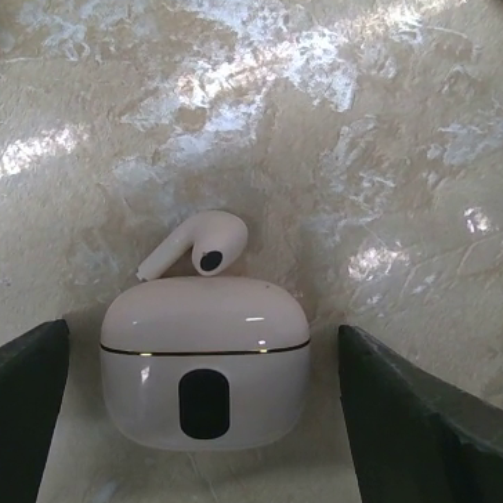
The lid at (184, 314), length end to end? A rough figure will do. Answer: Best guess, 49 mm.
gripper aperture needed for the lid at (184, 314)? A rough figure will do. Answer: 18 mm, roughly.
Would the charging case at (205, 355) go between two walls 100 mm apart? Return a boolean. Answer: true
